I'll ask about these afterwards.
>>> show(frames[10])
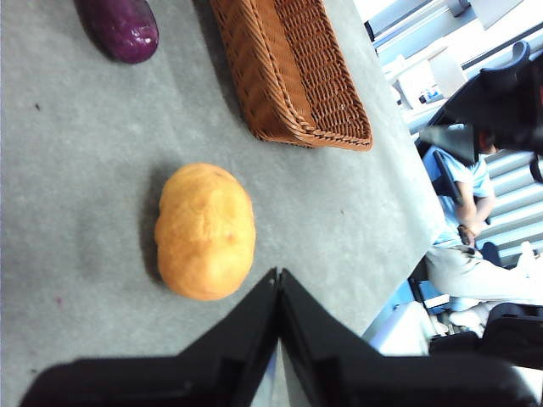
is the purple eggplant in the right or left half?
left
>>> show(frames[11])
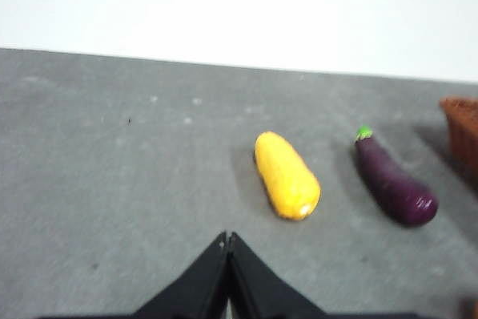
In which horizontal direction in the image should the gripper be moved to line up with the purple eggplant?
right
